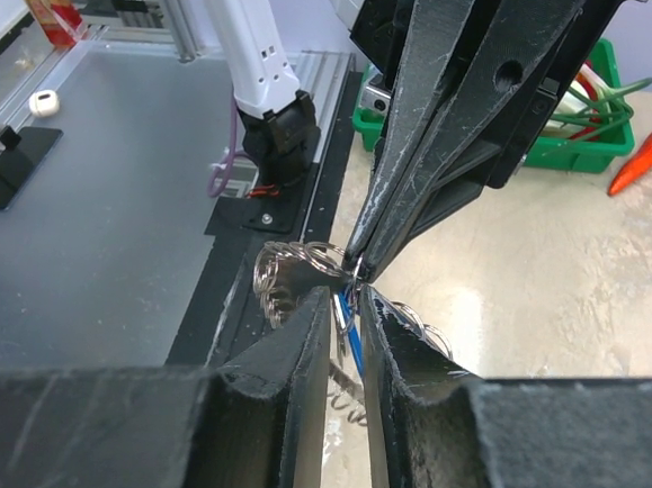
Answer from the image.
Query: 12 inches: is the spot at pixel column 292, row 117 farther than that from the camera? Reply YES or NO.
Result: YES
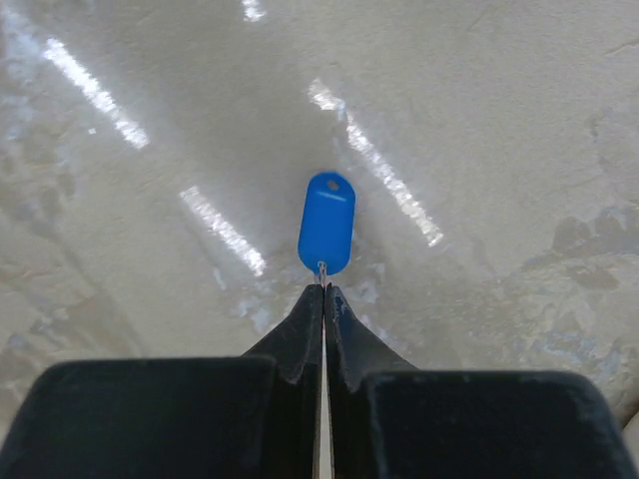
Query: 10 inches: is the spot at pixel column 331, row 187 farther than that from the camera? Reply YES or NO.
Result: NO
